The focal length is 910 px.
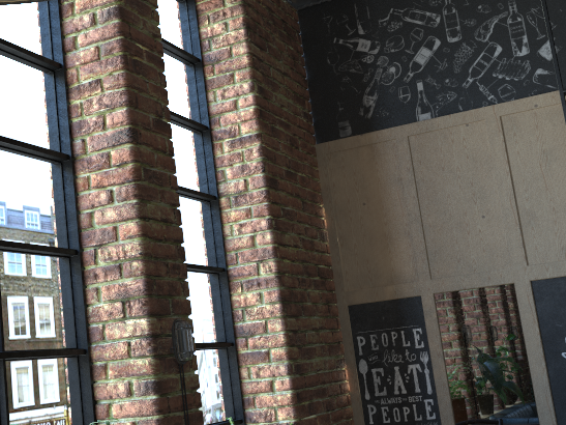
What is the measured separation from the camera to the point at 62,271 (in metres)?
3.07

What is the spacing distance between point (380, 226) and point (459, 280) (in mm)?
482

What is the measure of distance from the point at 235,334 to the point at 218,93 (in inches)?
44.9

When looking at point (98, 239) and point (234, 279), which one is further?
point (234, 279)

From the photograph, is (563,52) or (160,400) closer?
(160,400)

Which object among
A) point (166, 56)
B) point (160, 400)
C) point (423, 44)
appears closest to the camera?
point (160, 400)

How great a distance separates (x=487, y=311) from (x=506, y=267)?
23 centimetres

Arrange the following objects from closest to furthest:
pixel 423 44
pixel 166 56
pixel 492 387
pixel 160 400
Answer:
pixel 160 400 < pixel 166 56 < pixel 492 387 < pixel 423 44

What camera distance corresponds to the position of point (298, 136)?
4.78m

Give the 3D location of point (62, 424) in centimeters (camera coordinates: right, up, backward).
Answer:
(-71, -69, -292)

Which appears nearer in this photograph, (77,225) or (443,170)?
(77,225)

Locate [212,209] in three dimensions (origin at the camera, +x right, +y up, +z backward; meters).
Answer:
(-0.33, 0.01, -4.30)

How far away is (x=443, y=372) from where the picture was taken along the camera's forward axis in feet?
15.2

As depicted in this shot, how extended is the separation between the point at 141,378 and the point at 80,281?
400 millimetres

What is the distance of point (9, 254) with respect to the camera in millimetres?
2813

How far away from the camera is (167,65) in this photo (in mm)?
4136

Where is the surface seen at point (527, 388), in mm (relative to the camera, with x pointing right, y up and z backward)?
(1133, -822, -4507)

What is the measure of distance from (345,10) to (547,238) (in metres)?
1.61

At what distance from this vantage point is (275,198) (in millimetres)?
4300

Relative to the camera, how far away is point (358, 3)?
503 centimetres

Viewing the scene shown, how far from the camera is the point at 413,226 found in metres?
4.77

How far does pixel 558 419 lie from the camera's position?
175 inches

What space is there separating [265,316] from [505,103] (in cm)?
162
